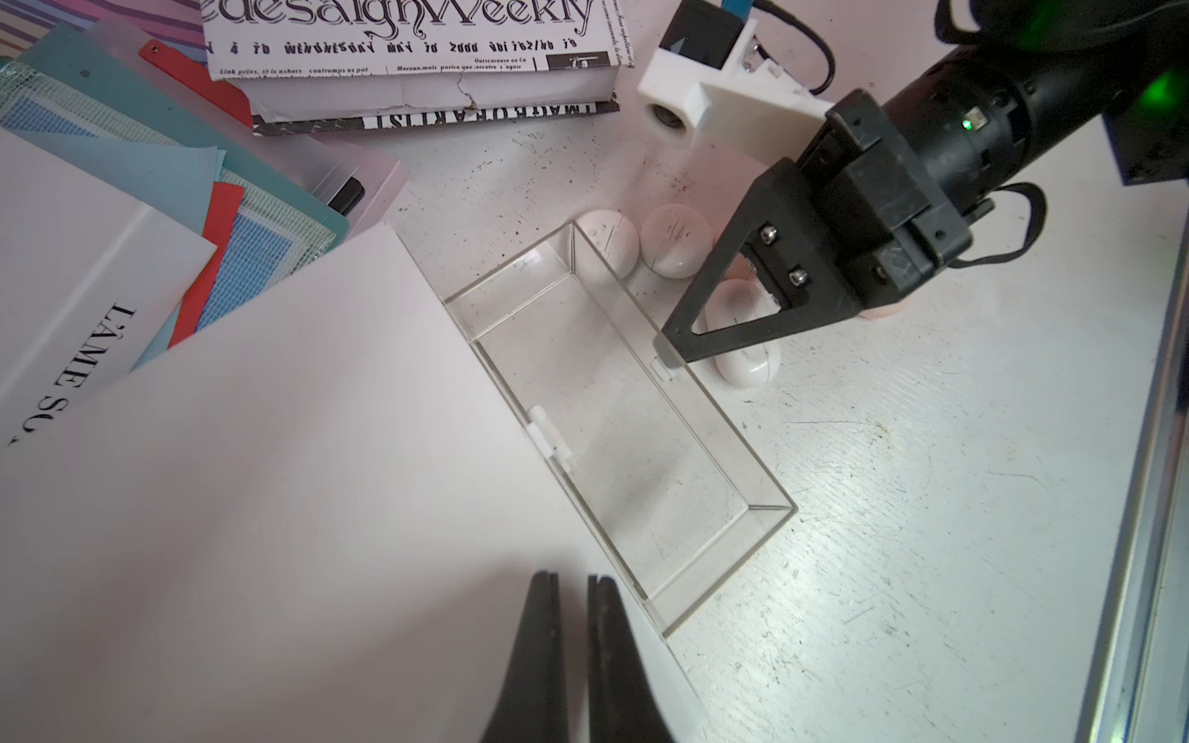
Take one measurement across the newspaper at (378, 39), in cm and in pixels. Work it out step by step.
True span ≈ 24.9 cm
Edges: (206, 39), (628, 39)
Span in the image = 628 - 206 = 422 px
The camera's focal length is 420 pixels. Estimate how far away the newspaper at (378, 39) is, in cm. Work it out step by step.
Depth = focal length * true span / span in the image = 420 * 24.9 / 422 = 24.8 cm
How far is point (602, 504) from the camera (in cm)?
24.4
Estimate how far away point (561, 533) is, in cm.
10.6
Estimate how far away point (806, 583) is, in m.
0.235
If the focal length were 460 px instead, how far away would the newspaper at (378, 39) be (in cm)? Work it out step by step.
Depth = focal length * true span / span in the image = 460 * 24.9 / 422 = 27.1 cm
